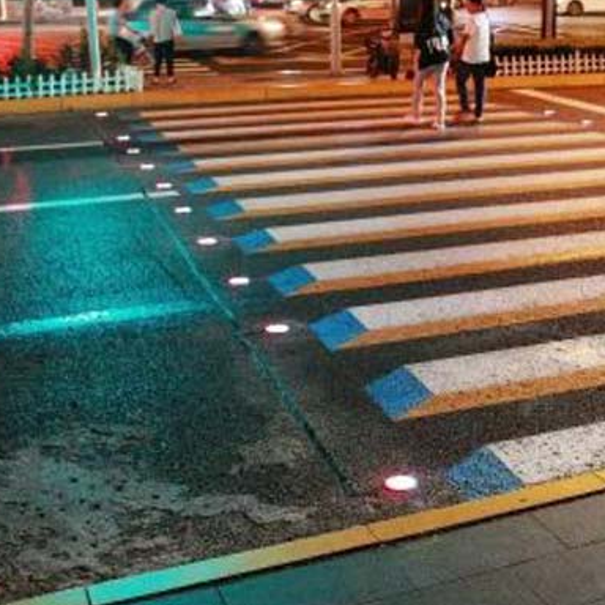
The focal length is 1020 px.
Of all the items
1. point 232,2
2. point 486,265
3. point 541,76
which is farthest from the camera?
point 232,2

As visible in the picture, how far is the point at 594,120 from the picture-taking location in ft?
48.3

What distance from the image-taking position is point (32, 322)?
677cm

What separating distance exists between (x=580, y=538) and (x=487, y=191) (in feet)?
20.9

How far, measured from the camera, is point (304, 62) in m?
24.0

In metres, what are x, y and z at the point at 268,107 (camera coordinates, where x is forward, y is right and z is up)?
(16.85, -0.56, 3.24)

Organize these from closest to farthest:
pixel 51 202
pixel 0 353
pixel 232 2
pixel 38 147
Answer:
pixel 0 353, pixel 51 202, pixel 38 147, pixel 232 2

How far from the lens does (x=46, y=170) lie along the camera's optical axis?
1167 cm

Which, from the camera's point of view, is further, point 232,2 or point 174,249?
point 232,2

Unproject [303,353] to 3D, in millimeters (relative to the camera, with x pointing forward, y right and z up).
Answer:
(6172, 5, -308)

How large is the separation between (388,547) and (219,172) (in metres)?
7.72

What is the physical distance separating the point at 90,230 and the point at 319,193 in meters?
2.45

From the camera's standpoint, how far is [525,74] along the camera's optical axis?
19129mm

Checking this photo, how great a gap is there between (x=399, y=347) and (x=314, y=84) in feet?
43.5

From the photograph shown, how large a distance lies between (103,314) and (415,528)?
333 cm

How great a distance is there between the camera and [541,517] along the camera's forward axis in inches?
169

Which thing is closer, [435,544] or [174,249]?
[435,544]

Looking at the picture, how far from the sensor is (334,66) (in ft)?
65.6

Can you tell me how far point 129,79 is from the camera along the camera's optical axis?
1760 cm

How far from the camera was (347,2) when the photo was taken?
36.1 meters

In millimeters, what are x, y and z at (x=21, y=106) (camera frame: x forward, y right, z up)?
(16630, -4625, 3225)

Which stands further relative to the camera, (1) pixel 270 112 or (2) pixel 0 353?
(1) pixel 270 112

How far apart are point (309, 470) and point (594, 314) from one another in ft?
9.27
